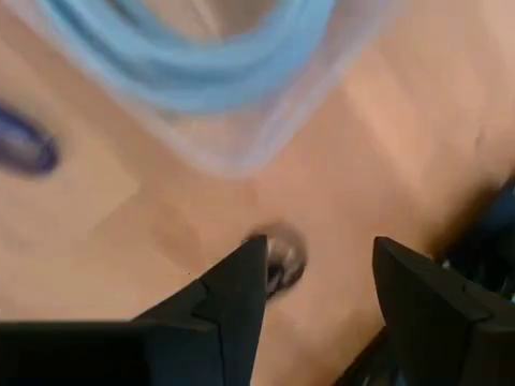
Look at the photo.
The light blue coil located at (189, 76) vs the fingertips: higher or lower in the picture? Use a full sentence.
In the picture, the light blue coil located at (189, 76) appears higher than the fingertips.

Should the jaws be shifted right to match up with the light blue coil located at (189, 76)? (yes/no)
no

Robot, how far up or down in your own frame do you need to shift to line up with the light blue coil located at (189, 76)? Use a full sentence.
The up/down move of the end effector in its own frame that lines it up with the light blue coil located at (189, 76) is 4.8 centimetres up.

